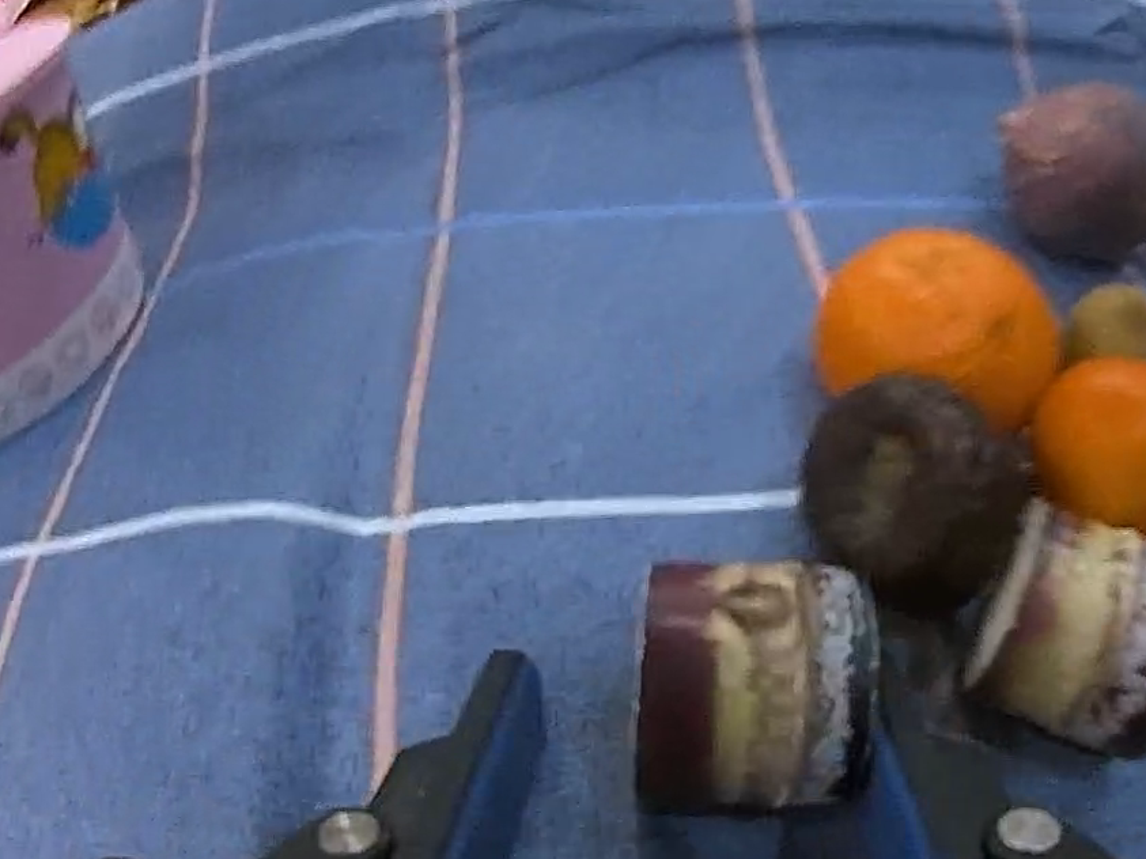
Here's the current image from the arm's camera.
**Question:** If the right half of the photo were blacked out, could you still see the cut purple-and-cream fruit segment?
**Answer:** No.

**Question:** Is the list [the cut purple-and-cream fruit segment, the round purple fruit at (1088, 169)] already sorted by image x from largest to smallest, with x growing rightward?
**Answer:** No.

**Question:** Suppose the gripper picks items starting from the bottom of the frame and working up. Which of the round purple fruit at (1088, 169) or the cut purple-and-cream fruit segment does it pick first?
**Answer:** The cut purple-and-cream fruit segment.

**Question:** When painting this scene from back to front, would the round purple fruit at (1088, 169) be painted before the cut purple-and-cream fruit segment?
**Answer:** Yes.

